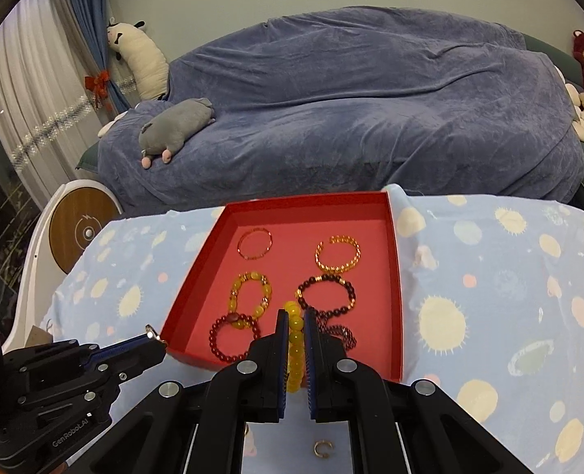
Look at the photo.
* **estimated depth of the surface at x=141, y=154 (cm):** 103.9
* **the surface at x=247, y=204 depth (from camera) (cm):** 37.8
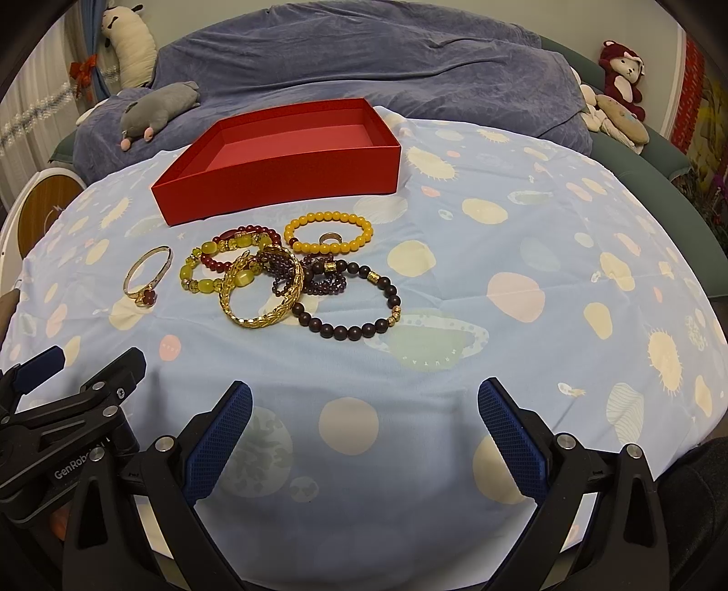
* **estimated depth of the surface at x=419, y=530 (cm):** 9.8
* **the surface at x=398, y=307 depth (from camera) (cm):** 17.0
